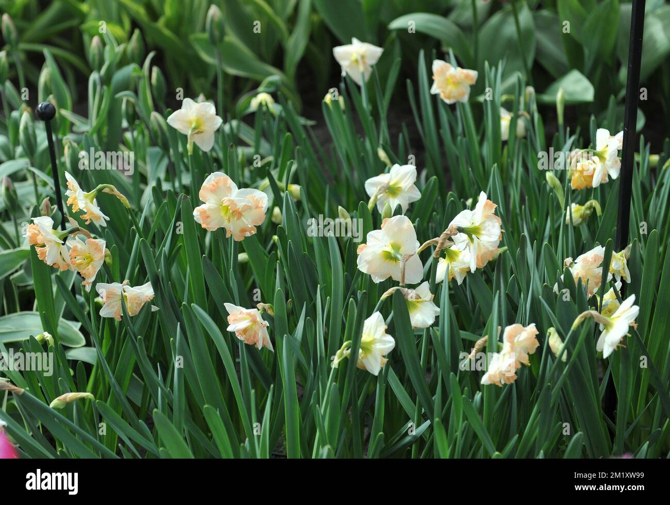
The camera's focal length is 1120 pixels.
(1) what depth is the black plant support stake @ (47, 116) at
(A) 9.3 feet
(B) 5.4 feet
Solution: B
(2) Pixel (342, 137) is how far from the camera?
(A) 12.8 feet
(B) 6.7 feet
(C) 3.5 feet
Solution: B
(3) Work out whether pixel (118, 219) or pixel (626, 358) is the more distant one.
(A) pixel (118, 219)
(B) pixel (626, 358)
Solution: A
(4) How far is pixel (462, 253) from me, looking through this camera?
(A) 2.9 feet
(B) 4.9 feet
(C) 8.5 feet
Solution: B
